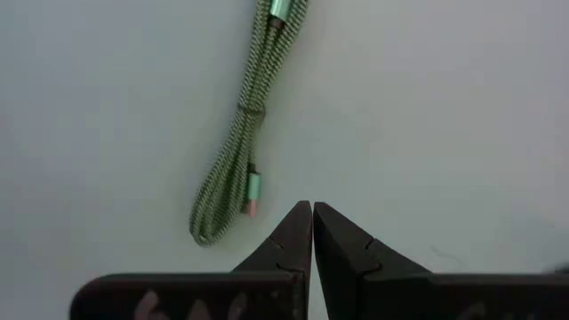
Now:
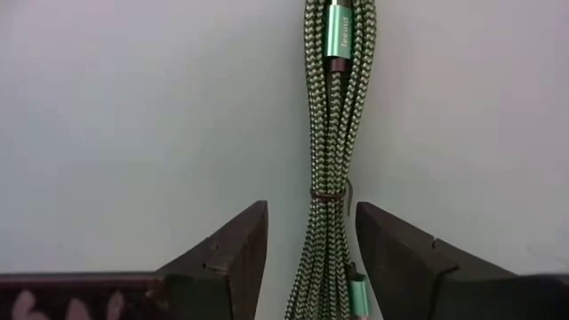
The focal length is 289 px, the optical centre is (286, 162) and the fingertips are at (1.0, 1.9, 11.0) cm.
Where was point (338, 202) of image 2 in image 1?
[254, 118]
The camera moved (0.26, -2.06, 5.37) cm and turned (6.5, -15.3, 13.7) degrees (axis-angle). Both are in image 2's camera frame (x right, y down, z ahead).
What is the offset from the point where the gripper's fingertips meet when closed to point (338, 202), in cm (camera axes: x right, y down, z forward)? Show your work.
Match in image 1: (254, 118)
Lens distortion: small
With the camera's turn undone = (254, 118) rotated by (-6.5, 15.3, -13.7) degrees = (325, 150)
Parallax in y = 150 - 202 = -52 px
Pixels from centre = 150 - 162 = -12 px
Depth = (focal length * move down - pixels from centre * move ahead) / parallax = (289 * (-2.06) - (-12) * 5.37) / (-52) = (-595.34 - (-64.44)) / (-52) = -530.9 / (-52) = 10.2 cm
Right of the camera = (x - centre x) * depth / focal length = (338 - 286) * 10.2 / 289 = 1.8 cm
Down from the camera = (y - centre y) * depth / focal length = (202 - 162) * 10.2 / 289 = 1.4 cm
From the fingertips = (right, down, depth) - fingertips = (1.8, 1.4, 10.2) - (1.0, 1.9, 11.0) = (0.8, -0.5, -0.8) cm
Between the fingers? yes
